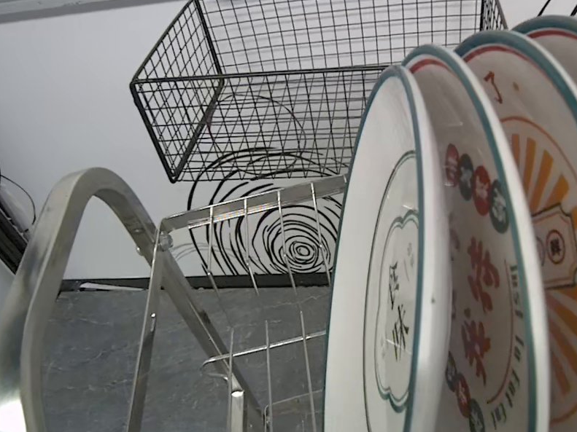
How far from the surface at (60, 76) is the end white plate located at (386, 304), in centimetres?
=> roughly 53.4 centimetres
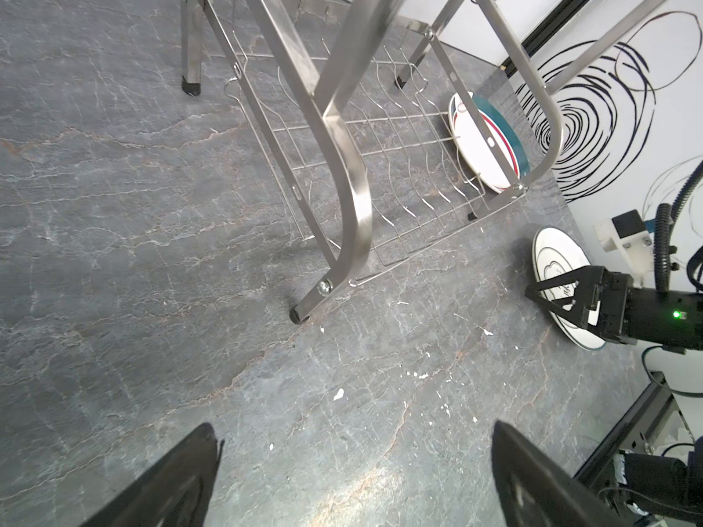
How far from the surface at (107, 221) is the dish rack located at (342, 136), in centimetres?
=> roughly 19.0 centimetres
